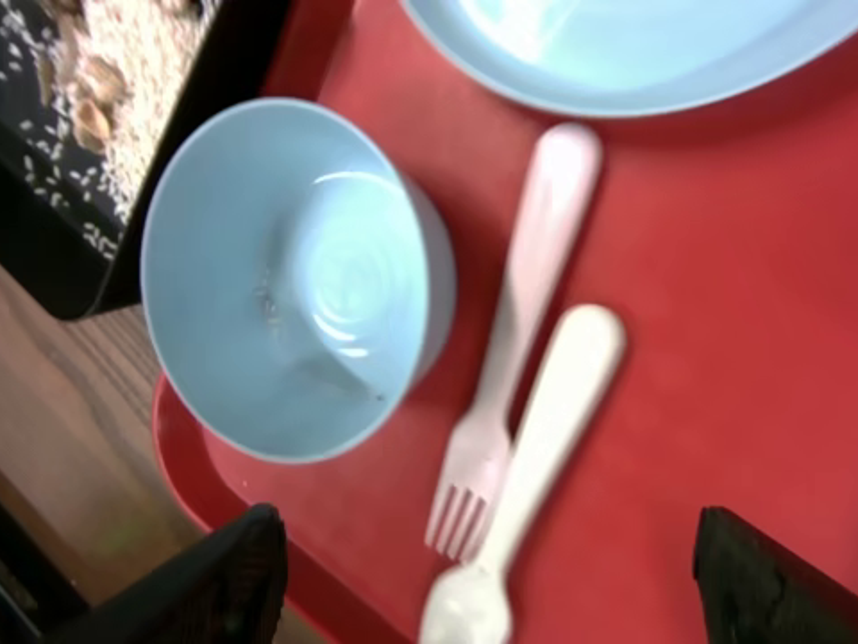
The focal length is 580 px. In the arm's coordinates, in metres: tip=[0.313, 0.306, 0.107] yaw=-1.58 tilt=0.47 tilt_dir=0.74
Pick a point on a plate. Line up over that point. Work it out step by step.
Plate: at (608, 59)
Going straight down, the gripper lands at: (598, 395)
Offset right in the picture: about 0.001 m
Offset up in the picture: about 0.112 m
Picture right, in the arm's axes = (cos(yaw), sin(yaw)) = (cos(-1.58), sin(-1.58)) = (-0.009, -1.000)
Picture up, in the arm's axes = (-sin(yaw), cos(yaw)) = (1.000, -0.009)
Move = offset right * picture right + offset up * picture up = 0.001 * (-0.009, -1.000) + 0.112 * (1.000, -0.009) = (0.112, -0.002) m
Target = tip + move = (0.313, 0.306) + (0.112, -0.002) = (0.425, 0.304) m
Length of the move = sqrt(0.112^2 + (-0.002)^2) = 0.112 m
Already lined up (within 0.02 m)? 0.112 >= 0.02, so no
